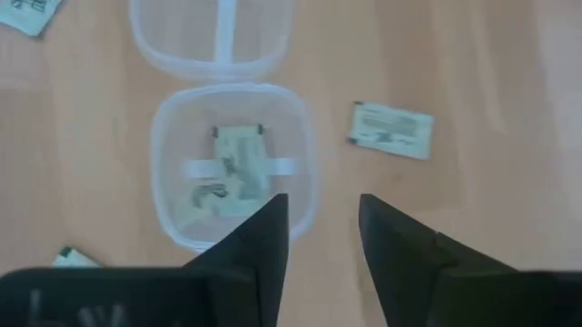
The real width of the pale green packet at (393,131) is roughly 0.035 meters.
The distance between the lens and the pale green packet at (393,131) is 0.226 meters.
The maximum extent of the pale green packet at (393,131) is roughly 0.064 meters.
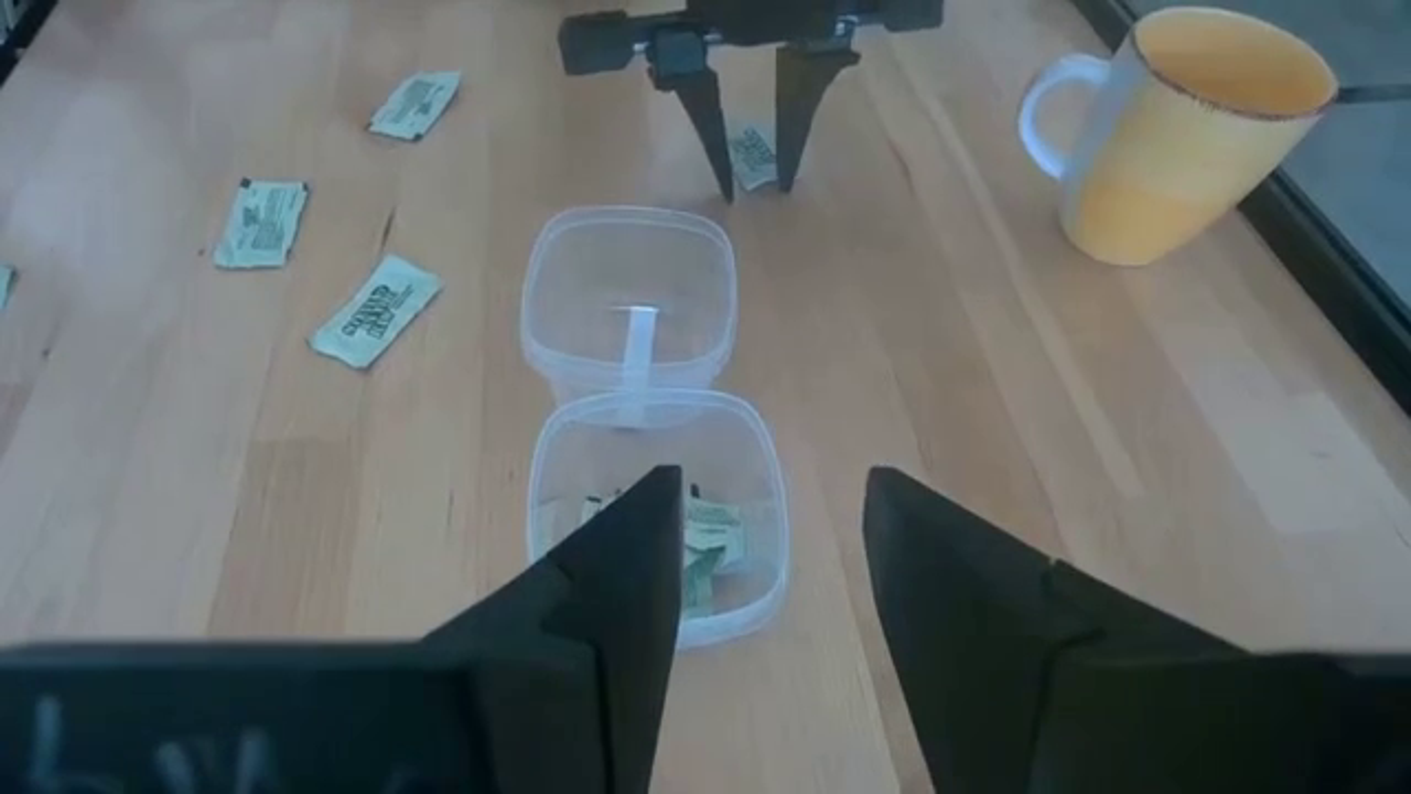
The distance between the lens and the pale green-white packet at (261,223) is 0.373 meters.
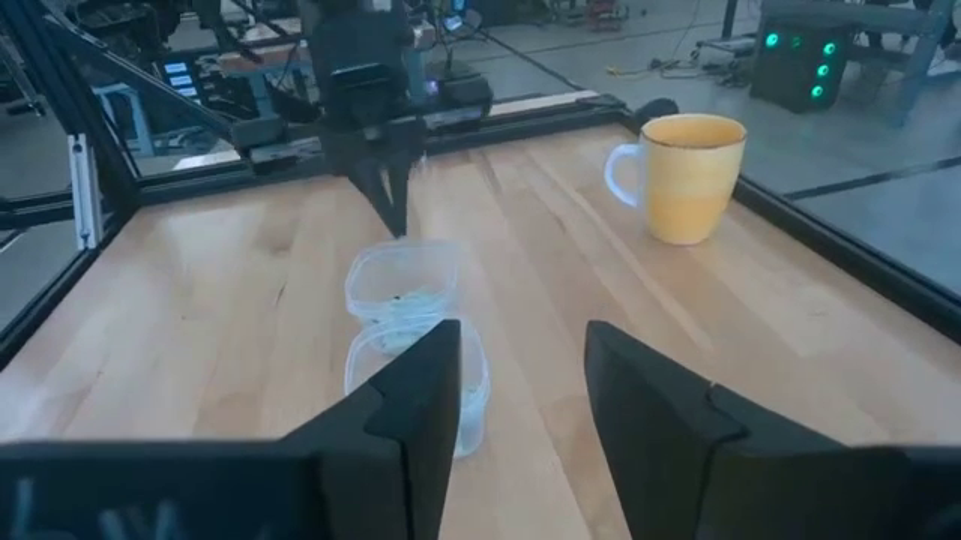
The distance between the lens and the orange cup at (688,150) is 0.408 meters.
